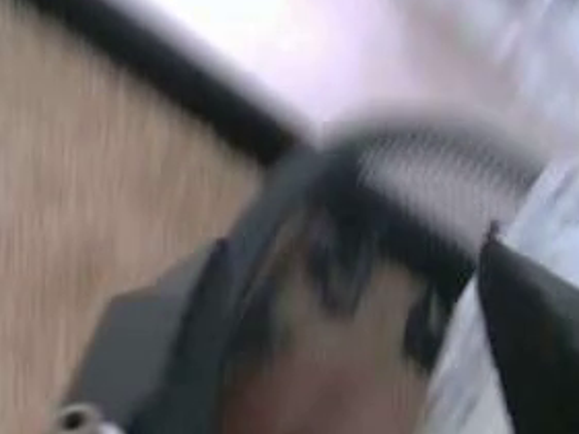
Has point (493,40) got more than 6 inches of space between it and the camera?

yes

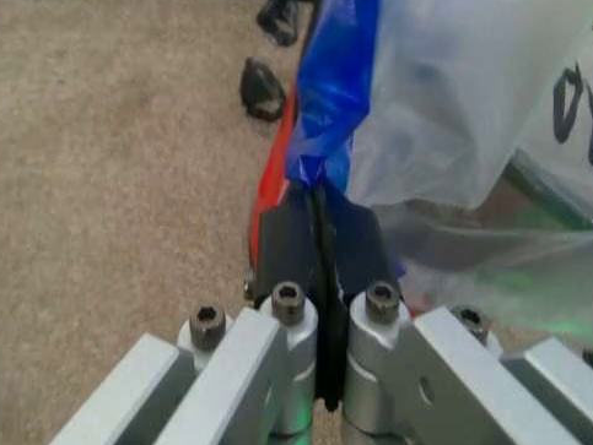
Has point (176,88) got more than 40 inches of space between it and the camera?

no

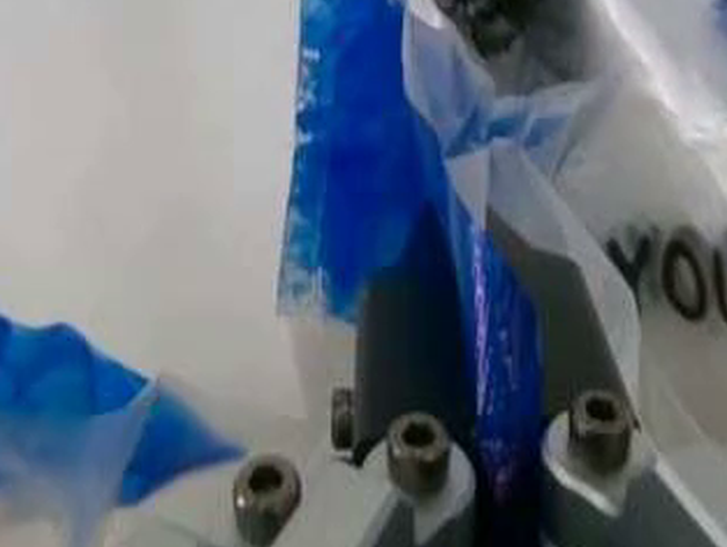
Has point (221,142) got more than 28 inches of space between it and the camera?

no

